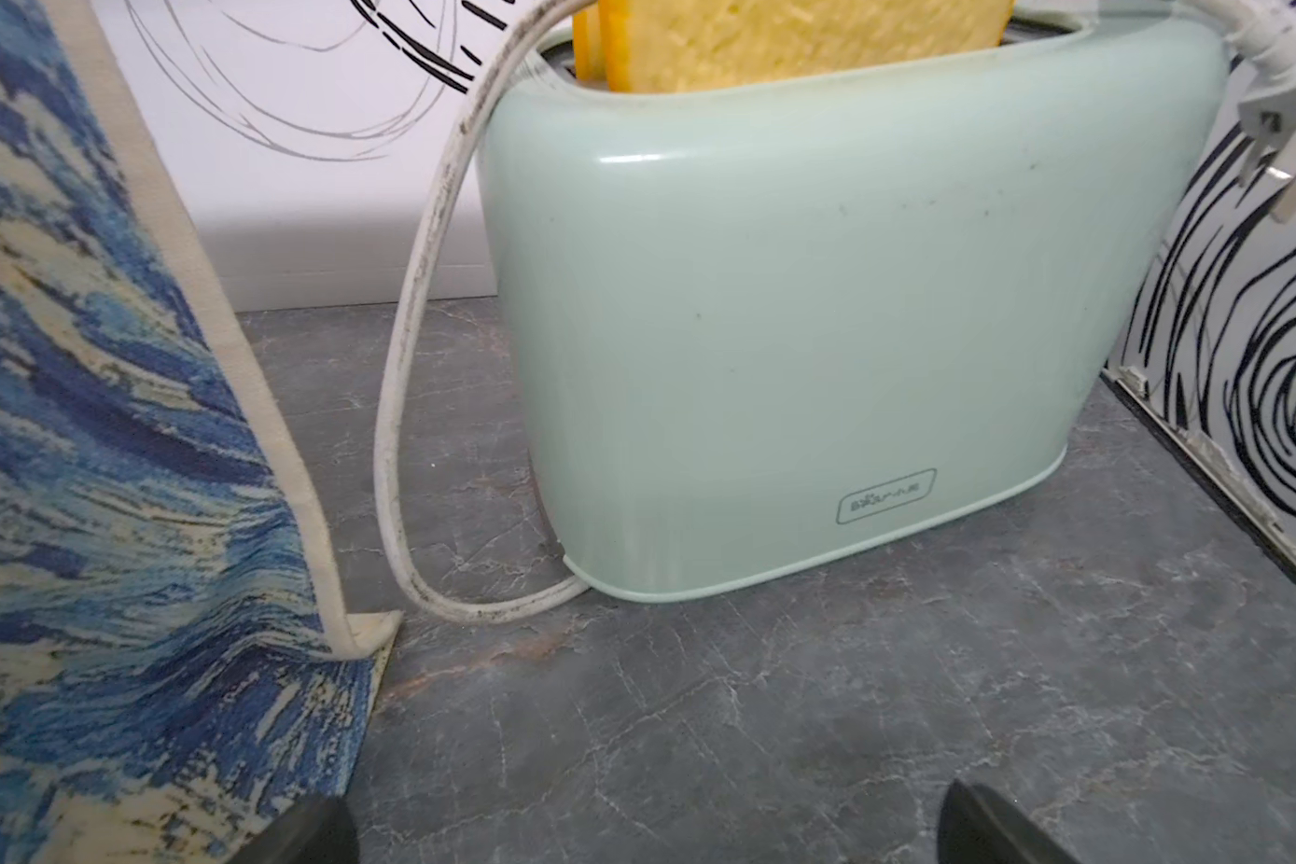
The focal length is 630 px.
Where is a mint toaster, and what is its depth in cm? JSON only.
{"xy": [787, 341], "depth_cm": 17.1}
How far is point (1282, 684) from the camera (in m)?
0.207
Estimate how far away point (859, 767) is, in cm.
19.7
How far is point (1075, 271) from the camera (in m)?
0.188
